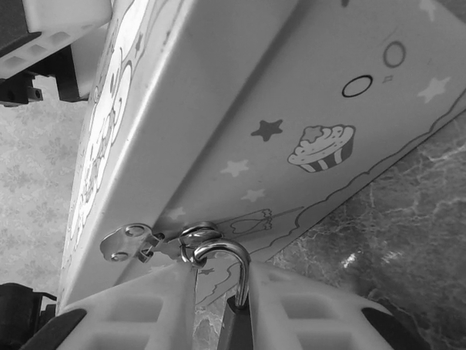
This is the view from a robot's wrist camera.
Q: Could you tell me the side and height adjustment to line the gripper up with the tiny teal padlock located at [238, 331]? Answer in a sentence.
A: For a straight-on approach to the tiny teal padlock located at [238, 331], shift the end effector 0.5 centimeters to the right and 1.8 centimeters down.
